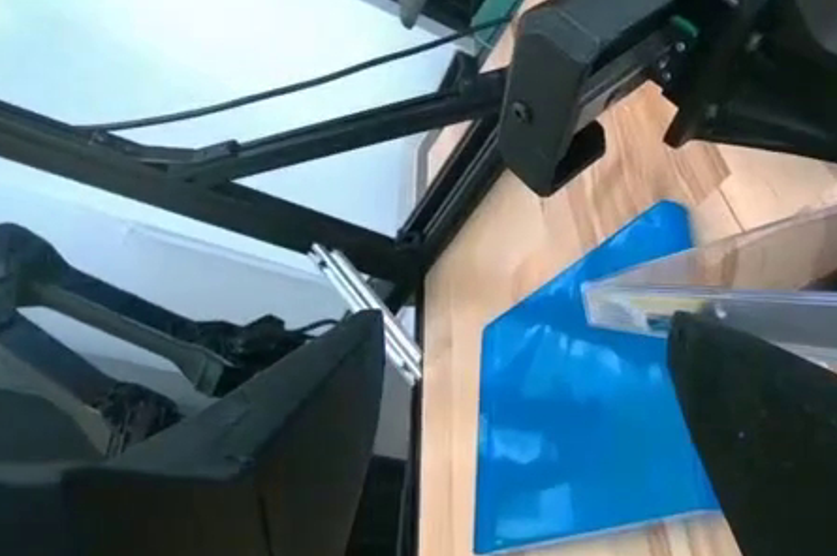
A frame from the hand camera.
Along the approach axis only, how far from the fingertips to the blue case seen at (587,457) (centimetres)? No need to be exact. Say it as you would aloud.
twelve centimetres
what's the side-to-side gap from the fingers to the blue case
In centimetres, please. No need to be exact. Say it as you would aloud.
right four centimetres
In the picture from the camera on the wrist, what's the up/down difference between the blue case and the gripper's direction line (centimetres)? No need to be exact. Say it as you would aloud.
down fourteen centimetres
